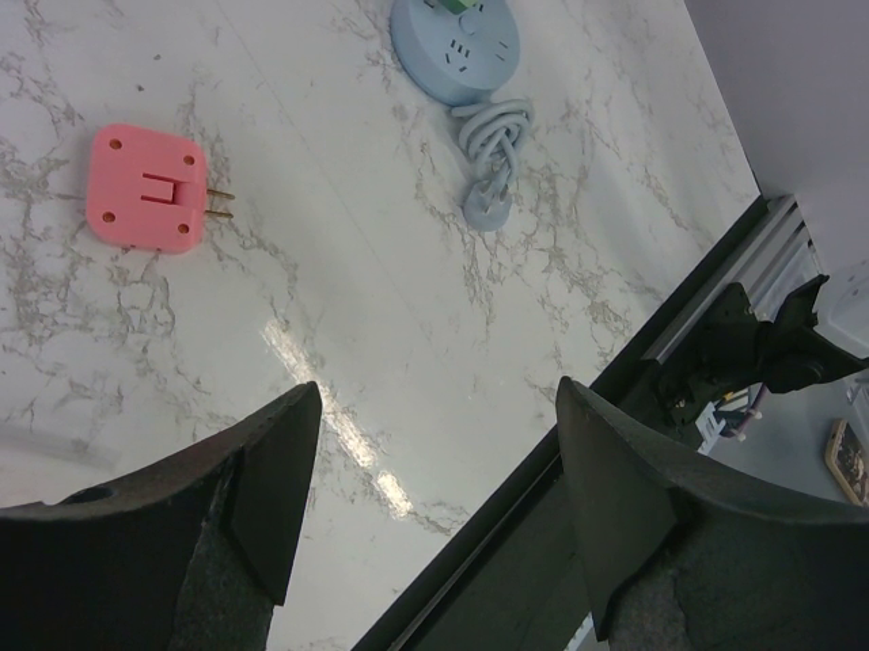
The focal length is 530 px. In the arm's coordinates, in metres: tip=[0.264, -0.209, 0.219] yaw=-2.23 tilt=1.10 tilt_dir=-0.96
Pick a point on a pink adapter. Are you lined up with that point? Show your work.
Pink adapter: pixel (150, 193)
Spot straight below the gripper: (268, 396)
Error right in the picture ≈ -0.073 m
Error up in the picture ≈ 0.109 m
Picture right, in the arm's axes = (cos(yaw), sin(yaw)) = (cos(-2.23), sin(-2.23)) = (-0.612, -0.790)
Picture up, in the arm's axes = (-sin(yaw), cos(yaw)) = (0.790, -0.612)
Move = error right × picture right + error up × picture up = -0.073 × (-0.612, -0.790) + 0.109 × (0.790, -0.612) = (0.131, -0.009) m
Target = tip + move = (0.264, -0.209) + (0.131, -0.009) = (0.395, -0.218) m
Length of the move = √(0.131² + (-0.009)²) = 0.131 m
Lined up (within 0.02 m)? 0.131 ≥ 0.02, so no
